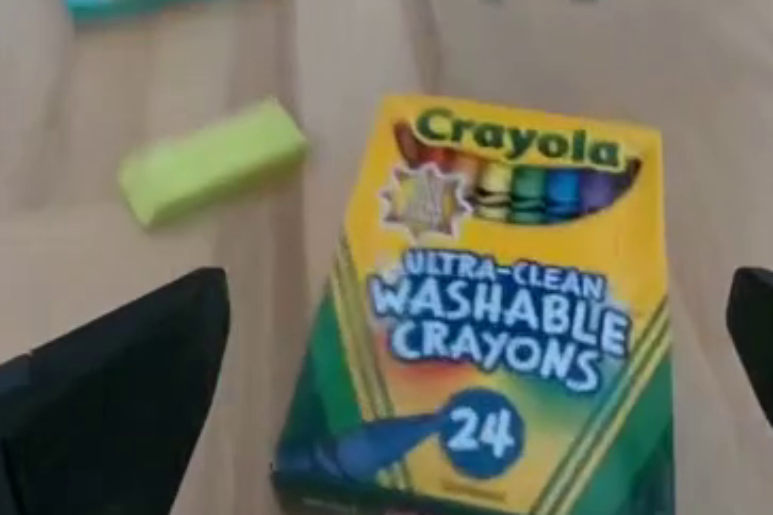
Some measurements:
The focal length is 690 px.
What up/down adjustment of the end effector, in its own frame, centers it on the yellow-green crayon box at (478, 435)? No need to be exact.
Estimate: 3 cm down.
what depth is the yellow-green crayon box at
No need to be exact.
About 12 cm from the camera.
